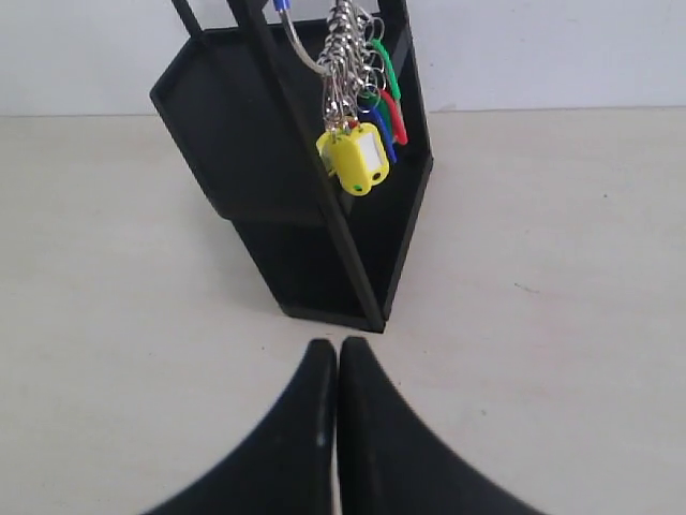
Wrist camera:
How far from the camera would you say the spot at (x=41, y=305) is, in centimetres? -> Roughly 63.9 cm.
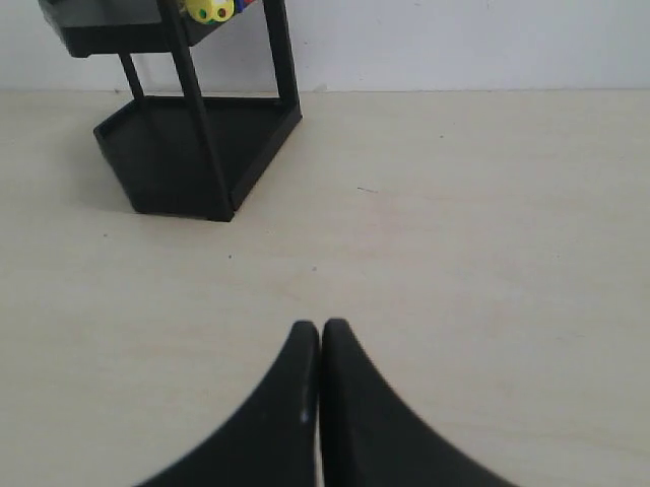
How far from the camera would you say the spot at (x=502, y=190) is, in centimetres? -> Roughly 45.8 cm.
